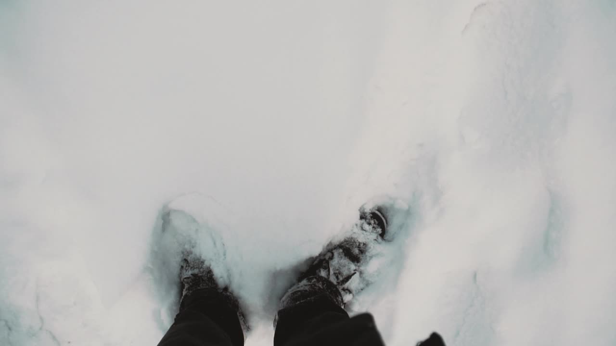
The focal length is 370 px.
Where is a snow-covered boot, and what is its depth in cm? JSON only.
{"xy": [196, 255], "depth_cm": 71.1}
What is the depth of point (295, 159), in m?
0.669
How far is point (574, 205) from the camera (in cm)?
69.8
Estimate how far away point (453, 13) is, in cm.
64.9
